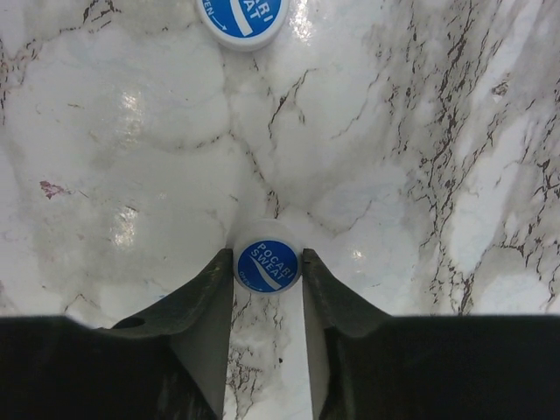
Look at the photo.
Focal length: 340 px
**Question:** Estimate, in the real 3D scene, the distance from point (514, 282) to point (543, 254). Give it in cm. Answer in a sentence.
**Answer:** distance from point (514, 282) to point (543, 254) is roughly 1.9 centimeters

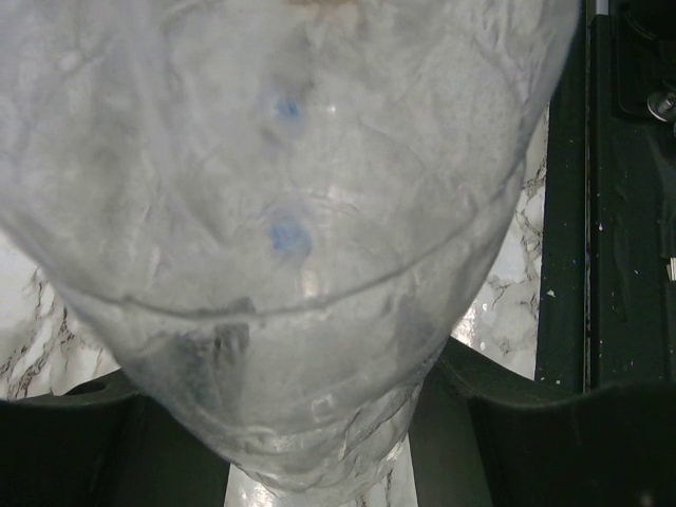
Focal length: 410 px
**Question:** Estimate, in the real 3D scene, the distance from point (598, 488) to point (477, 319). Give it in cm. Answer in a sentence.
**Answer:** distance from point (598, 488) to point (477, 319) is roughly 23.5 centimeters

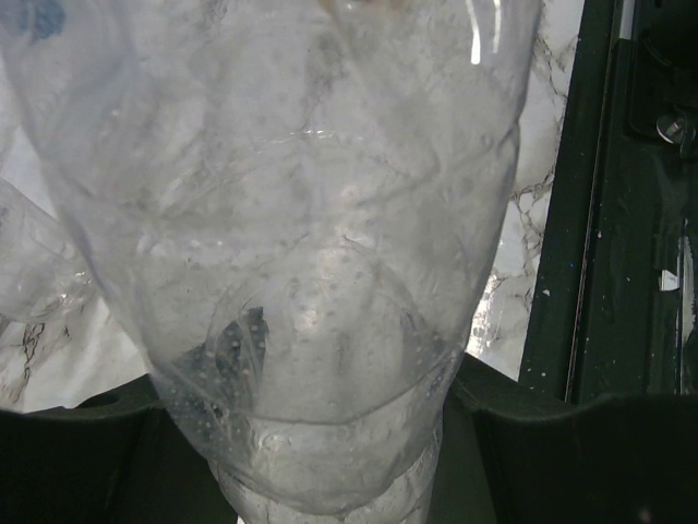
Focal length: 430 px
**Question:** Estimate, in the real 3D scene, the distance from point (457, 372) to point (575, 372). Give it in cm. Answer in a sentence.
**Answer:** distance from point (457, 372) to point (575, 372) is roughly 23.0 centimeters

